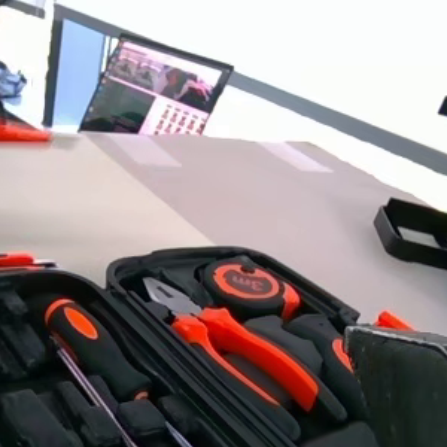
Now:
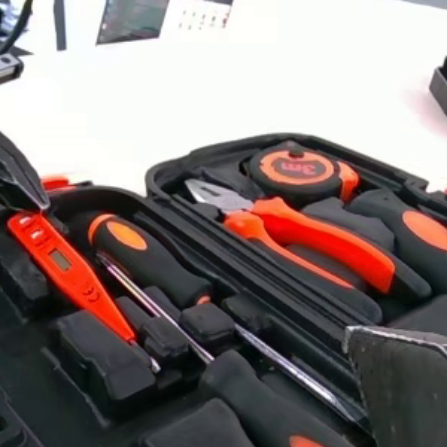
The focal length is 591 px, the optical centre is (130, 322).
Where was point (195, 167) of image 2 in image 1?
[155, 267]
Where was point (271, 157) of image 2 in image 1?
[225, 268]
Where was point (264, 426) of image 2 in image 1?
out of view
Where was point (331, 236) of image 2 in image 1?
[266, 351]
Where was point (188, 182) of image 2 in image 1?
[146, 280]
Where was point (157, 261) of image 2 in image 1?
[104, 351]
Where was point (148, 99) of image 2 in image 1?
[120, 191]
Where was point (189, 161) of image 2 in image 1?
[150, 260]
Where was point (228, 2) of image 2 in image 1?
[207, 110]
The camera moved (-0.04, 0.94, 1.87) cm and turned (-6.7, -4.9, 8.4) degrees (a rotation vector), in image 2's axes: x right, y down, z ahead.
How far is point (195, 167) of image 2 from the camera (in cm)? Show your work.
Match in image 1: (155, 267)
Lens distortion: small
Corrected for the turn = (155, 267) rotated by (6.7, 4.9, -8.4) degrees = (193, 189)
Shift in y = 189 - 167 = 22 px
Pixels from centre = 189 - 322 = -133 px
Depth = (focal length * move down - pixels from centre * move ahead) / shift = (591 * 0.94 - (-133) * 1.87) / 22 = (555.54 - (-248.71)) / 22 = 804.25 / 22 = 36.6 cm
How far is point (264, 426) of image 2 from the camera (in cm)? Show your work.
Match in image 1: out of view, so can't triangulate
Estimated depth: about 20.2 cm
